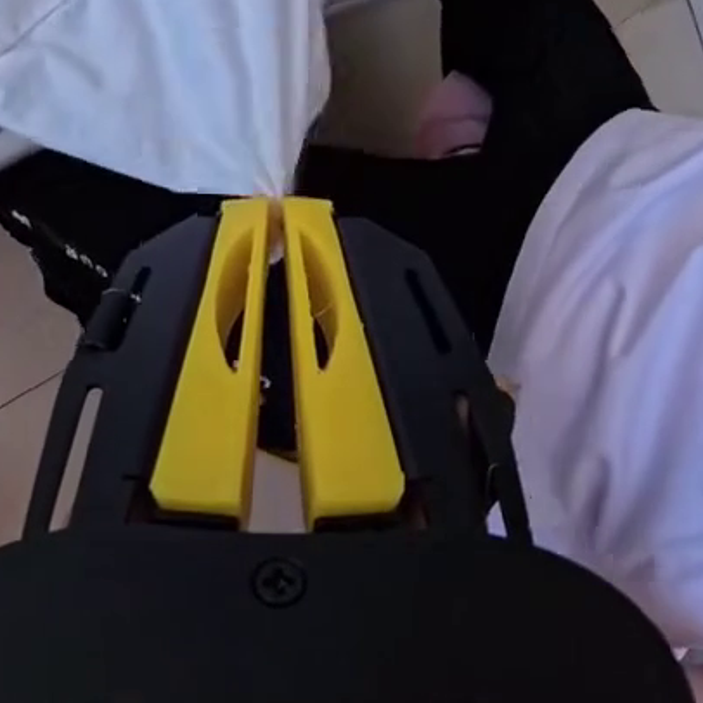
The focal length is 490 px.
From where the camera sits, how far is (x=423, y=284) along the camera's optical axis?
99 millimetres

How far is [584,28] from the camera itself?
1.318 feet

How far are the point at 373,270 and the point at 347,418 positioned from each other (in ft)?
0.11

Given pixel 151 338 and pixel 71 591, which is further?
pixel 151 338

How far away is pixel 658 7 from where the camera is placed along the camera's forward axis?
133.0cm

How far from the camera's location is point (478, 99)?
0.51 m

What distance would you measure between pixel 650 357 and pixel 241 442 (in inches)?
8.33

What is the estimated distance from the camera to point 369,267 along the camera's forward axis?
0.332ft

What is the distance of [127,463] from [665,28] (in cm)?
213.1

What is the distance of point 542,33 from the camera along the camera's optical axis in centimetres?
40.5

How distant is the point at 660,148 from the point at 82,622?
13.35 inches

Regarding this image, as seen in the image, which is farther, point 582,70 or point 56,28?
point 582,70

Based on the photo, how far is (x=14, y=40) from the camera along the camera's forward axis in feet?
0.43

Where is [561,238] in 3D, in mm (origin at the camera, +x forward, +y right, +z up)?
(268, 124, 59)

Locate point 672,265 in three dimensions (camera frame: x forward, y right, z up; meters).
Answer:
(0.216, 0.161, 0.031)

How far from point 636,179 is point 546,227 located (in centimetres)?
6.2

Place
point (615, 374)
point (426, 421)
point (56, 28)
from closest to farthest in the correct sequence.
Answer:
point (426, 421) < point (56, 28) < point (615, 374)

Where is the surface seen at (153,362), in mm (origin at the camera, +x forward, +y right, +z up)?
(78, -33, -3)

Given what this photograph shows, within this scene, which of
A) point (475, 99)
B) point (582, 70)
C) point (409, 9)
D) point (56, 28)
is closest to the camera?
point (56, 28)

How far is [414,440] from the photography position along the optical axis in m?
0.08

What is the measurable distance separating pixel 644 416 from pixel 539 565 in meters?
0.19

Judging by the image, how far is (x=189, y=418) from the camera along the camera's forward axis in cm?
7.5
